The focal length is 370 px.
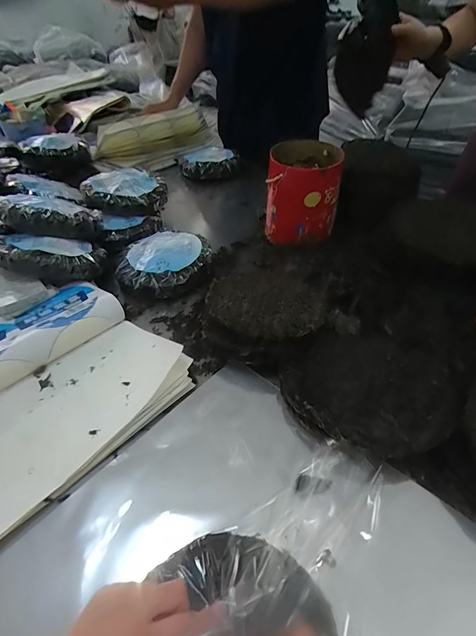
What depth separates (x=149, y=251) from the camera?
29.52 inches

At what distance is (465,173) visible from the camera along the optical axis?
2.976 ft

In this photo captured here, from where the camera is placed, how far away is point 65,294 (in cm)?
66.5

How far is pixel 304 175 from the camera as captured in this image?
71.5 centimetres

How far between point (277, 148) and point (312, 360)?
0.504 m

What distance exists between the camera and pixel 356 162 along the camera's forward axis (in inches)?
32.82

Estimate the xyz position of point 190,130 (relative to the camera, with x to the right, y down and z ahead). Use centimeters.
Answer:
(-17.0, -66.7, 130.2)

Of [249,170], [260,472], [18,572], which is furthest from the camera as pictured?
[249,170]

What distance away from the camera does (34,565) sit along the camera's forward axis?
0.403 metres

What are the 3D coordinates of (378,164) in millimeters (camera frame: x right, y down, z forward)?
(311, -341, 813)

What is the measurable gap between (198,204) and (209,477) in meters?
0.827

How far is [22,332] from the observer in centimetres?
57.1

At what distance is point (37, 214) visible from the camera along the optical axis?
2.178 ft

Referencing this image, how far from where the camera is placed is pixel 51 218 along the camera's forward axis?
68.0cm

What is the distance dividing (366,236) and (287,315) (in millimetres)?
329

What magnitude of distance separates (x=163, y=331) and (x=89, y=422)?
20.9 centimetres

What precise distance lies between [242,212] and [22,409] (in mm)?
795

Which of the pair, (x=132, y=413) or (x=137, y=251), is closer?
(x=132, y=413)

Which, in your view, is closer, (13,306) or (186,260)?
(13,306)

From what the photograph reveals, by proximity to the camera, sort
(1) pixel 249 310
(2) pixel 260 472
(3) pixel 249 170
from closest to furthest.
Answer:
1. (2) pixel 260 472
2. (1) pixel 249 310
3. (3) pixel 249 170

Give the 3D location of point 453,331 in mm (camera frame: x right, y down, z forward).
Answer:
(361, 22, 614)

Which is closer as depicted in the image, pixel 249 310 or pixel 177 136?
pixel 249 310

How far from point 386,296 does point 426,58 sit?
1.763ft
